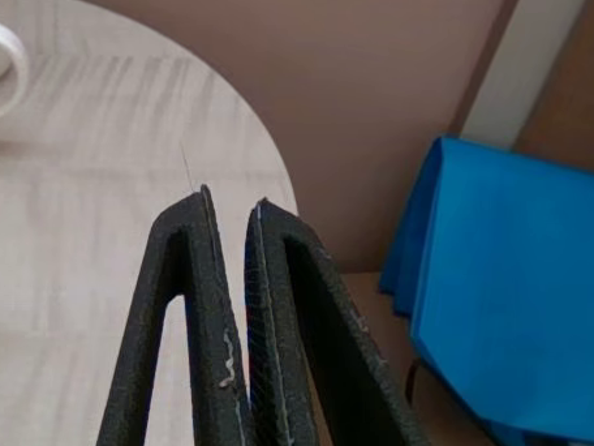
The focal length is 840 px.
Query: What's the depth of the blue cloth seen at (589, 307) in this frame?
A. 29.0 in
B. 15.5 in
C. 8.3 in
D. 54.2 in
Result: A.
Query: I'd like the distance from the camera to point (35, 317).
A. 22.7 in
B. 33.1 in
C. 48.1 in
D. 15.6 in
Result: D.
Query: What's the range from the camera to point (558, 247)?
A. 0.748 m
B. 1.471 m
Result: A.
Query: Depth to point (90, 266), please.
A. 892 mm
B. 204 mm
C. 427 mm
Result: C.
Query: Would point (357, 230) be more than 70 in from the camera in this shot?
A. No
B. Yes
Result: A.
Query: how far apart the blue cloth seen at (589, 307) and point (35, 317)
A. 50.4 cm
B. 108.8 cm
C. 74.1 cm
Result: A.
